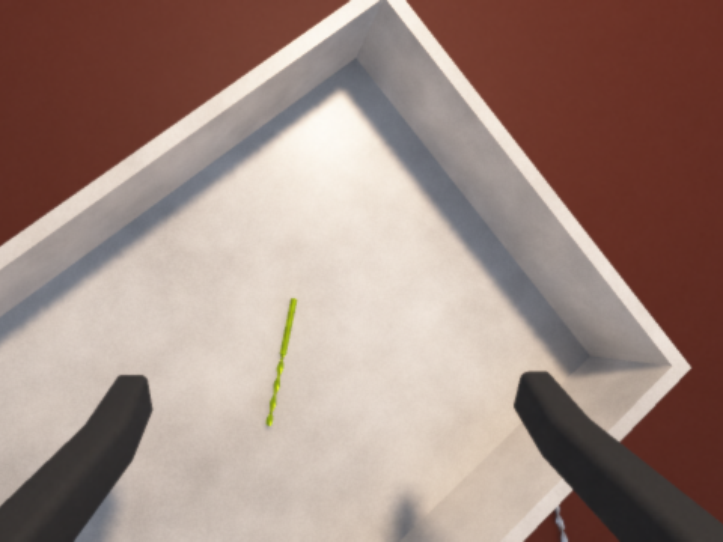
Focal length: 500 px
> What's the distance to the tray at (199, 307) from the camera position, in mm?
The tray at (199, 307) sits 206 millimeters from the camera.
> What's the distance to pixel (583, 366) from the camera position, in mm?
Pixel (583, 366) sits 246 millimeters from the camera.
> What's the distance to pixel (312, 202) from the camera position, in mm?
Pixel (312, 202) sits 223 millimeters from the camera.
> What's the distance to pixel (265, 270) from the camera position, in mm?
Pixel (265, 270) sits 215 millimeters from the camera.
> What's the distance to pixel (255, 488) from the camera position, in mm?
Pixel (255, 488) sits 206 millimeters from the camera.
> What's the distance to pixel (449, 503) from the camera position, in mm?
Pixel (449, 503) sits 220 millimeters from the camera.
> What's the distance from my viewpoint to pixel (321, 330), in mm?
Relative to the camera, pixel (321, 330) sits at a depth of 219 millimeters.
